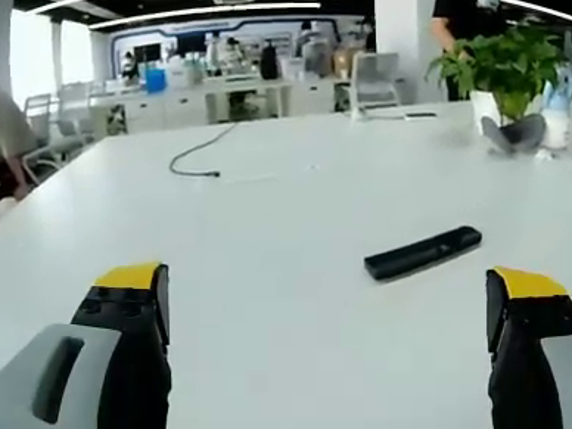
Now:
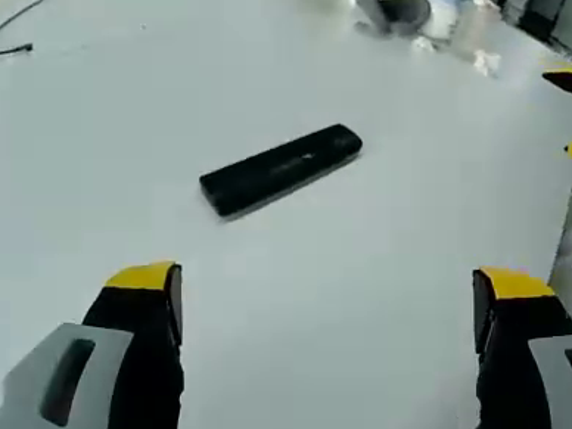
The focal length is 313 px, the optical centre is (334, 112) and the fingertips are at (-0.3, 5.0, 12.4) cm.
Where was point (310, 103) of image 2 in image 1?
[448, 213]
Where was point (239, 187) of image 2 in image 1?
[393, 265]
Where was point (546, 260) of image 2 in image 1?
out of view
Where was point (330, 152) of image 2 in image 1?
[460, 243]
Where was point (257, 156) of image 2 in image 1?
[406, 246]
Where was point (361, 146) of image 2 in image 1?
[482, 239]
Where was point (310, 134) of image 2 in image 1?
[444, 233]
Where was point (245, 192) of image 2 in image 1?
[396, 266]
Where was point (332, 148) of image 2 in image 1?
[461, 241]
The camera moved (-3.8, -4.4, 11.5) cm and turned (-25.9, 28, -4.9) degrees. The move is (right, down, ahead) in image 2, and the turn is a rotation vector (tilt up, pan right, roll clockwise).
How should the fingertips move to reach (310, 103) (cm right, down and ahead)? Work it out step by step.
Match in image 1: (448, 213)
Lens distortion: too large to triangulate
Estimated depth ≈ 34.7 cm
Right of the camera = (x - centre x) · depth / focal length = (310 - 334) · 34.7 / 313 = -2.7 cm
Down from the camera = (y - centre y) · depth / focal length = (103 - 112) · 34.7 / 313 = -1.0 cm
From the fingertips = (right, down, depth) - fingertips = (-2.7, -1.0, 34.7) - (-0.3, 5.0, 12.4) = (-2.4, -6.0, 22.3) cm
Would closing now pinch that exact spot? no
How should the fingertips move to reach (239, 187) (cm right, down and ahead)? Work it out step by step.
Match in image 1: (393, 265)
Lens distortion: too large to triangulate
Estimated depth ≈ 21.7 cm
Right of the camera ≈ -7.0 cm
Down from the camera ≈ 5.5 cm
From the fingertips = (right, down, depth) - fingertips = (-7.0, 5.5, 21.7) - (-0.3, 5.0, 12.4) = (-6.7, 0.5, 9.3) cm
Would closing now pinch that exact spot? no
